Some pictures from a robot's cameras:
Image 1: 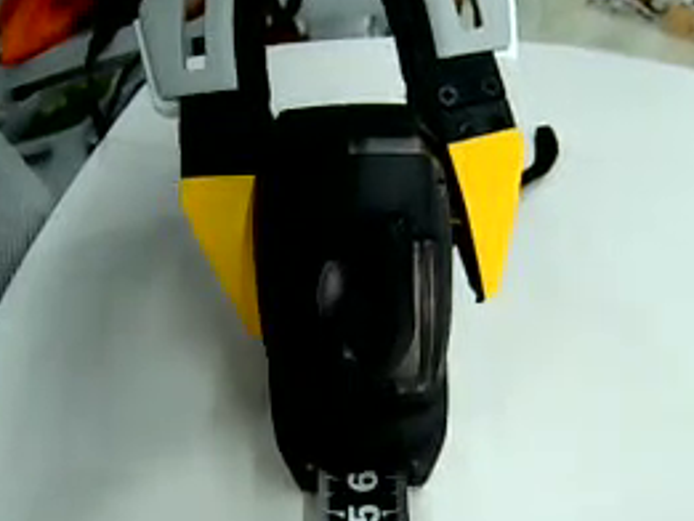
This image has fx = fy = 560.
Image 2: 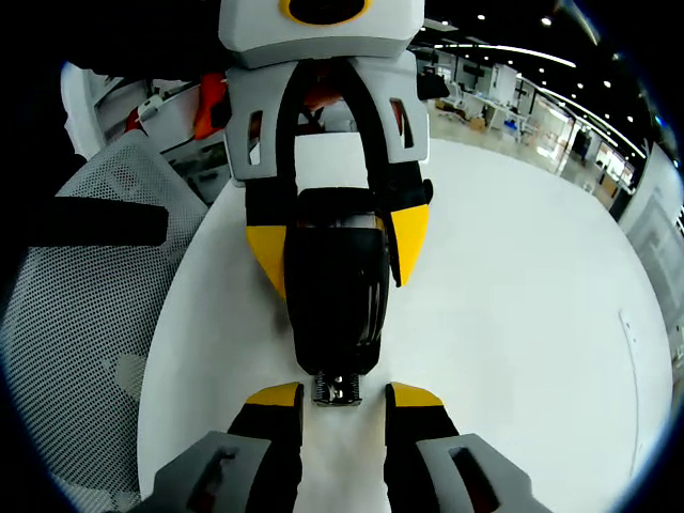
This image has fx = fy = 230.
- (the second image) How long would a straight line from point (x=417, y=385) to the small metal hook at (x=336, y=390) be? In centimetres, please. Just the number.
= 5.5
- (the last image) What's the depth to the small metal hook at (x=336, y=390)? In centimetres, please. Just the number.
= 11.2
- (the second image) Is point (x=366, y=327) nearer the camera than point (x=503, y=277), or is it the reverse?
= point (x=366, y=327)
